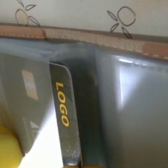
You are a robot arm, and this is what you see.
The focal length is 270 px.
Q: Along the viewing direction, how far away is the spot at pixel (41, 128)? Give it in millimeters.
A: About 116 millimeters from the camera.
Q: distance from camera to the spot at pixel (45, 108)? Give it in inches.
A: Somewhere near 4.2 inches.
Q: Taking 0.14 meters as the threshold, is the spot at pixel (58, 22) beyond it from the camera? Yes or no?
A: no
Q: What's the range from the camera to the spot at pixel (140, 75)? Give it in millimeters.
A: I'd estimate 76 millimeters.
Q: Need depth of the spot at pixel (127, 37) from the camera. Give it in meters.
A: It's roughly 0.079 meters from the lens.
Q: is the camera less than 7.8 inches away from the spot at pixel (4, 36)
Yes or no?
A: yes
